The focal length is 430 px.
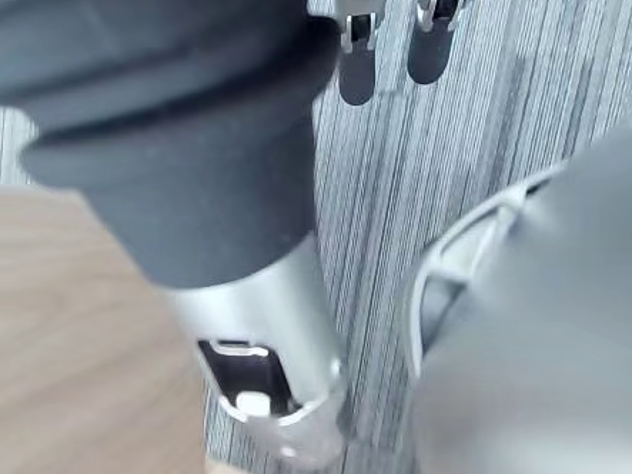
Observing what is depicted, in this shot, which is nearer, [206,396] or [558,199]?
[558,199]

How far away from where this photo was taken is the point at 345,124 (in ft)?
1.978

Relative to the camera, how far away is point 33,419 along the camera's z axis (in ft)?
1.358

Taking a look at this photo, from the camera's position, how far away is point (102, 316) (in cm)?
49.9

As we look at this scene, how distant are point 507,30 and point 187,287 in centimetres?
62.2

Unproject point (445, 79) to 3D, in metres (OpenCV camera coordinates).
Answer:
(0.168, -0.207, 0.576)

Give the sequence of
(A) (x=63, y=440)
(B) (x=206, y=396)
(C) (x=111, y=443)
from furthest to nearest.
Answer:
(B) (x=206, y=396), (C) (x=111, y=443), (A) (x=63, y=440)

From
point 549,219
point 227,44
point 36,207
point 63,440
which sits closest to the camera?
point 227,44

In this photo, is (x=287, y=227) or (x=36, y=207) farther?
(x=36, y=207)

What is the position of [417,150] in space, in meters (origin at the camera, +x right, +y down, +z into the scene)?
(0.133, -0.115, 0.585)

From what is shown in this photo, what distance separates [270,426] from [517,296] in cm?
6.8

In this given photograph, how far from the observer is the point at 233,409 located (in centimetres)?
7.7

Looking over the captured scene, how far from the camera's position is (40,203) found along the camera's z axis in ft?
1.296

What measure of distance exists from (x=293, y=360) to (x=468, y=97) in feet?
1.887

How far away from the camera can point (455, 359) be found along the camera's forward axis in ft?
0.381

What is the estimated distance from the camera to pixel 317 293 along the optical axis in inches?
3.01

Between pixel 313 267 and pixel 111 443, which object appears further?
pixel 111 443

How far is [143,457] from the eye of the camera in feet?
2.009

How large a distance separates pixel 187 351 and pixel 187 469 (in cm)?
20.9

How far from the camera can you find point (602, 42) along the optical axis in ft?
1.780

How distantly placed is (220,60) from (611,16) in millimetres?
659

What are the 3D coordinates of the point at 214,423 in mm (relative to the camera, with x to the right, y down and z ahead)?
(-156, 285, 657)

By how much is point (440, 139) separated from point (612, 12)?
0.793ft
